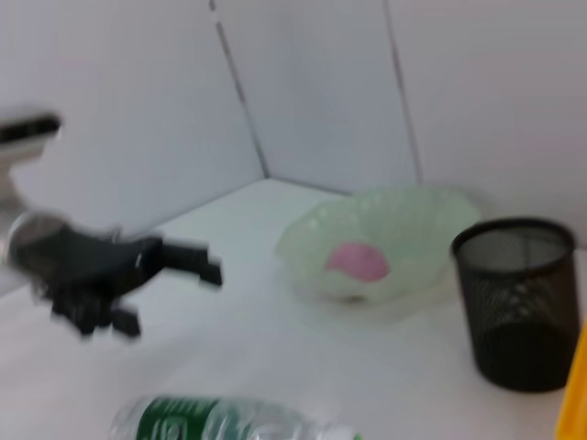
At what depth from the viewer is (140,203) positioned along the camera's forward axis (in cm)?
93.8

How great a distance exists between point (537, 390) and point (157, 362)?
351 mm

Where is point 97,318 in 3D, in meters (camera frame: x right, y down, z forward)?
(-0.154, 0.074, 0.428)

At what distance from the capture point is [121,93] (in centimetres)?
87.9

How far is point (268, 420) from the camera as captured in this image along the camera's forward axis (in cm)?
36.5

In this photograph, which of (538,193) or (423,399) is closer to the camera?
(423,399)

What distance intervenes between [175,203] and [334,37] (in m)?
0.42

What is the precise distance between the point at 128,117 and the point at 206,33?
191 millimetres

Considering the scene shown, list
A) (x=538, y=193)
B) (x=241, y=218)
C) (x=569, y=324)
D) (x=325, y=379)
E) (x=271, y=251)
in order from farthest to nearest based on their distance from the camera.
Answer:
(x=241, y=218) > (x=271, y=251) > (x=538, y=193) > (x=325, y=379) > (x=569, y=324)

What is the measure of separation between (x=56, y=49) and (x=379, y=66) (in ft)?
1.57

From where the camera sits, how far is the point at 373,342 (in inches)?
19.65

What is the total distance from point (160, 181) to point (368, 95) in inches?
16.10

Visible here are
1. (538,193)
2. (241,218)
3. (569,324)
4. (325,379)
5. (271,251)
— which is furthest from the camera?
(241,218)

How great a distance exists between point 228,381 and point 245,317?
105 millimetres

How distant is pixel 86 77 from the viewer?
84.9cm

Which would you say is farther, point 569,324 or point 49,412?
point 49,412

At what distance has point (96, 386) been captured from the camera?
547mm

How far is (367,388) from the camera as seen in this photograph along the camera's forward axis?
1.461 feet

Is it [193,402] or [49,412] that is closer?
[193,402]

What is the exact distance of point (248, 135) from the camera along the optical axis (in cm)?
100.6

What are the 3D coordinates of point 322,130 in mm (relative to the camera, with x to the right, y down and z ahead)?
(34, -136, 832)

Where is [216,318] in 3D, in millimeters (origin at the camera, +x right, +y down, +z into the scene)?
(-91, 107, 611)

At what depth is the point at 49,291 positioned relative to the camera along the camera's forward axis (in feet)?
1.43
